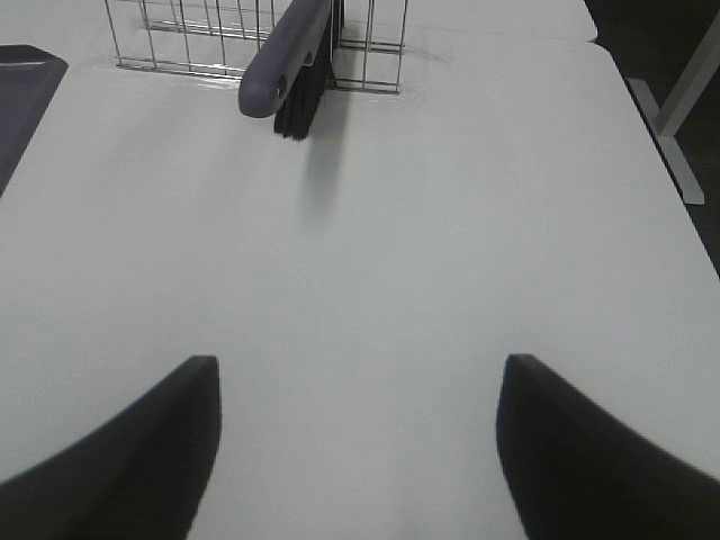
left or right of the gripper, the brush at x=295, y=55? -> left
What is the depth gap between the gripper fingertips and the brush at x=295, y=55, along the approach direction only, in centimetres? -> approximately 31.4 cm
